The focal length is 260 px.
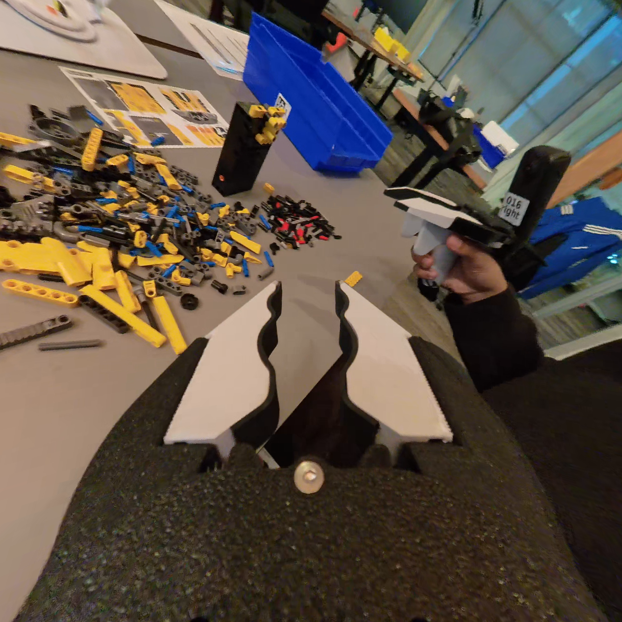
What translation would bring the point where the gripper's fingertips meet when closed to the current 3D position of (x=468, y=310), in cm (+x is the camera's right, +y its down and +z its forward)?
(22.4, 1.4, 21.7)

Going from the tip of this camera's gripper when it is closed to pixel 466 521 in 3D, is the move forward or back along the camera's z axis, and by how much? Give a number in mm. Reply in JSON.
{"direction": "back", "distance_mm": 107}

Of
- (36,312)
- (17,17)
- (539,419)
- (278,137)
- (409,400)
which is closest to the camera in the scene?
(409,400)

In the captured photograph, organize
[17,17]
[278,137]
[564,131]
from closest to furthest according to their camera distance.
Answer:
[17,17] < [278,137] < [564,131]

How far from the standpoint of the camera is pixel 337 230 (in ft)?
1.50

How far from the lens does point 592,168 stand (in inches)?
78.24

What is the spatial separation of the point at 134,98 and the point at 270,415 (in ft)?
1.55

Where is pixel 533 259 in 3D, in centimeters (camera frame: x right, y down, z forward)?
(149.3, -34.5, 175.2)

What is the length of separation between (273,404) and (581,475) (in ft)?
0.90

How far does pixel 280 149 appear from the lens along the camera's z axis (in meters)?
0.49

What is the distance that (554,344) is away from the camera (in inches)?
119.00

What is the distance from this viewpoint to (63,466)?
0.15 m

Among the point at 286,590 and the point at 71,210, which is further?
the point at 71,210

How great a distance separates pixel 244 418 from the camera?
67 millimetres

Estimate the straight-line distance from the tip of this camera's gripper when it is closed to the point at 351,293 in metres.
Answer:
0.04

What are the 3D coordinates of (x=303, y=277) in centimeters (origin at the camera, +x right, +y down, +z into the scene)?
(-1.1, -4.4, 34.7)

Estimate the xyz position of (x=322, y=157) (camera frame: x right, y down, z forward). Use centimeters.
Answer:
(2.1, -29.1, 49.4)

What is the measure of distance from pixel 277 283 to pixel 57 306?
17.8 cm

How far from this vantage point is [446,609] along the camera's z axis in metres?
0.04

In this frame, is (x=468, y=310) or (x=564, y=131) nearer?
(x=468, y=310)

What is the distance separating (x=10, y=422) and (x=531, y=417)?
16.13 inches

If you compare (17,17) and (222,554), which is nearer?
(222,554)

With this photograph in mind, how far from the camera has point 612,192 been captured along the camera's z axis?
163.00 inches

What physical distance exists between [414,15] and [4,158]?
6.68 m

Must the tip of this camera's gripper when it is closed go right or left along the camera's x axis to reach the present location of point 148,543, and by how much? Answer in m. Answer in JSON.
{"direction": "left", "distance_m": 0.027}

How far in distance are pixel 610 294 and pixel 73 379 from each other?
265.87 inches

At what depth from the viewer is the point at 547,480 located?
210mm
